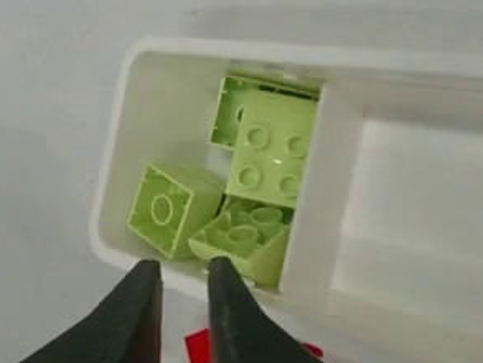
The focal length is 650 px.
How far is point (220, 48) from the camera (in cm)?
25.1
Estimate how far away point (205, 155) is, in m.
0.321
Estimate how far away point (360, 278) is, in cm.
26.8
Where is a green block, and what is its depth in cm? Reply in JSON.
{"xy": [180, 195], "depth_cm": 27.9}
